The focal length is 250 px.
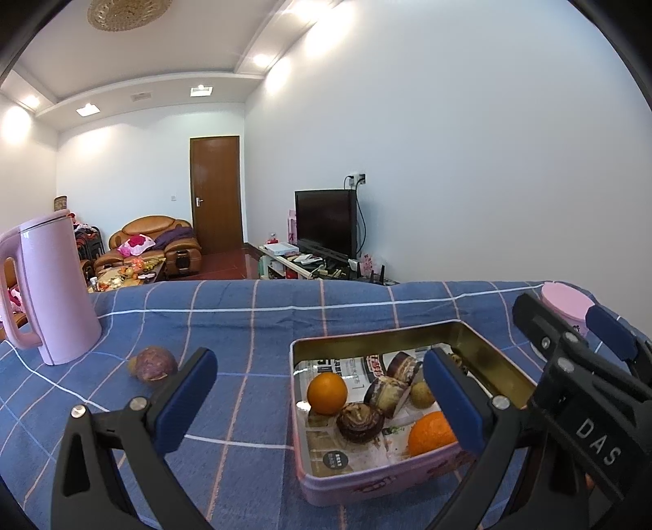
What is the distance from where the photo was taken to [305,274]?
1.667 m

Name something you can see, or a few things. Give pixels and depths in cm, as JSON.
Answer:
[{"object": "purple passion fruit", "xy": [153, 363], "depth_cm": 20.0}, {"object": "pink tin", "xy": [366, 485], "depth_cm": 10.7}]

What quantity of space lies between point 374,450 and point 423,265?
4.139 ft

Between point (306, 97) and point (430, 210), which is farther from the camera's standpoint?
point (306, 97)

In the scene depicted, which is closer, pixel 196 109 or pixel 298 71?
pixel 298 71

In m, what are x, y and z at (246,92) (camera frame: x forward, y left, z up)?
(3.219, 1.223, 3.136)

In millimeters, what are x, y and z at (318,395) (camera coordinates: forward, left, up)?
(195, 0, -98)

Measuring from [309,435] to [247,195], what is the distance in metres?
4.279

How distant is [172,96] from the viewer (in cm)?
268.1

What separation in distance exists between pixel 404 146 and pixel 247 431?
146.8cm

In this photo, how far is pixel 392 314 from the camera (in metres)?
0.303

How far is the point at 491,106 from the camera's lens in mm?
704

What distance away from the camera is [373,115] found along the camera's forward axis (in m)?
1.346

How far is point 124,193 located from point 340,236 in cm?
375.1

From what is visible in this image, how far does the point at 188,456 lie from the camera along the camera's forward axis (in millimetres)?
143

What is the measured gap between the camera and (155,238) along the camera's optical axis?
119.73 inches

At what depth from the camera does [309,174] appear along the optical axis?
2.145 meters

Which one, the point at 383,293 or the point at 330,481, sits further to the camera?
the point at 383,293
